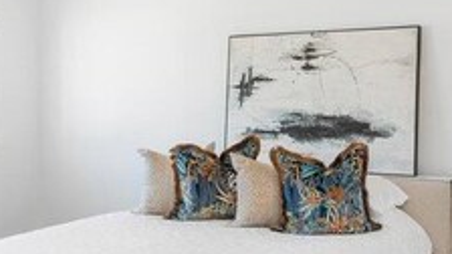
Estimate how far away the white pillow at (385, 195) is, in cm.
402.3
